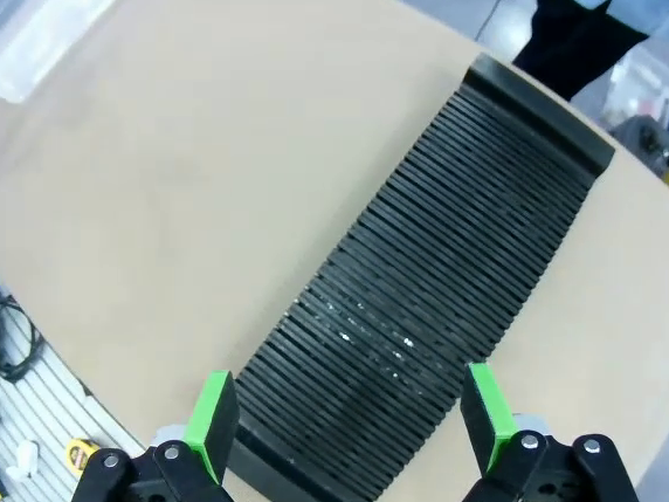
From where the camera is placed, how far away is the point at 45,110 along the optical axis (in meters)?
0.481

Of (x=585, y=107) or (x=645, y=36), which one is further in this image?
(x=585, y=107)

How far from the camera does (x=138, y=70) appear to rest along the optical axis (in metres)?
0.476

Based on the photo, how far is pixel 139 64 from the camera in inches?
18.83

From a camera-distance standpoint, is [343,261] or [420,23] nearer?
[343,261]

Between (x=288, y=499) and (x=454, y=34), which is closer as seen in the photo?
(x=288, y=499)

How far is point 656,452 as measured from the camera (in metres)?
0.344

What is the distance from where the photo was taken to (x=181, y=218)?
1.429 feet

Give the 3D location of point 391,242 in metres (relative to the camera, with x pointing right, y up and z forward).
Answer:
(0.053, 0.008, 0.394)

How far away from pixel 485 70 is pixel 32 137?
590mm

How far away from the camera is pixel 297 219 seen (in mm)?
425

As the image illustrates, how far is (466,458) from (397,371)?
0.378ft

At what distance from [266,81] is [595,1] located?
50.0 cm

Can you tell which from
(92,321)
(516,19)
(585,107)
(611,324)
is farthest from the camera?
(516,19)

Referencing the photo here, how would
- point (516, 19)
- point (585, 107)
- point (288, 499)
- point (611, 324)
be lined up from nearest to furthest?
1. point (288, 499)
2. point (611, 324)
3. point (585, 107)
4. point (516, 19)

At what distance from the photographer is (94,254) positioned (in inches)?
17.23

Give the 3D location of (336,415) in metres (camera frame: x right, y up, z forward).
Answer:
(0.001, -0.151, 0.368)

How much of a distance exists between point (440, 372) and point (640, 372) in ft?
0.781

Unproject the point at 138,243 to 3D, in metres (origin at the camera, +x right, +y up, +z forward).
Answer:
(-0.217, 0.008, 0.435)

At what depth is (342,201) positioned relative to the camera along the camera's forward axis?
0.425 m

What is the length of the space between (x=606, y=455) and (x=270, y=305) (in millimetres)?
355

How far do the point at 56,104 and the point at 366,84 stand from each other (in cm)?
42.9

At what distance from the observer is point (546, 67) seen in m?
0.667
